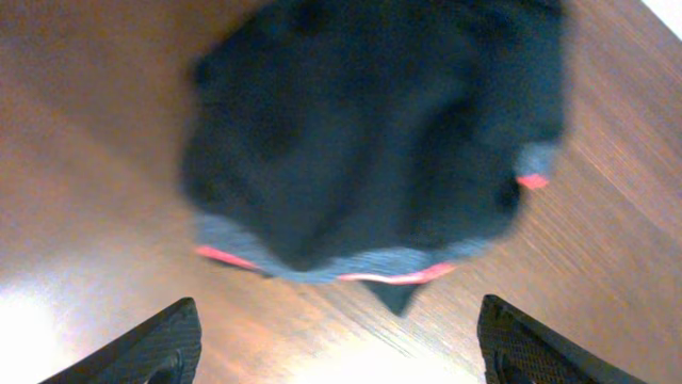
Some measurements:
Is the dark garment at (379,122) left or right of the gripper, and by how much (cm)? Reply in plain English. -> To line the gripper up with the dark garment at (379,122), it needs to move 2.1 cm to the right.
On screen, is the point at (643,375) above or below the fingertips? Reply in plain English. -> In the camera image, the point at (643,375) is below the fingertips.
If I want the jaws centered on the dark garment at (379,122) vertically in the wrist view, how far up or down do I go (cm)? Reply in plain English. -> In the end effector frame, the vertical misalignment between the approach axis and the dark garment at (379,122) is 2.3 cm up.
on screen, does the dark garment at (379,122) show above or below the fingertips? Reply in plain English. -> The dark garment at (379,122) appears above the fingertips in the photo.
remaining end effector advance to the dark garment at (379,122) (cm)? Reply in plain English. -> The approach-axis offset between the TCP and the dark garment at (379,122) is 11.7 cm.
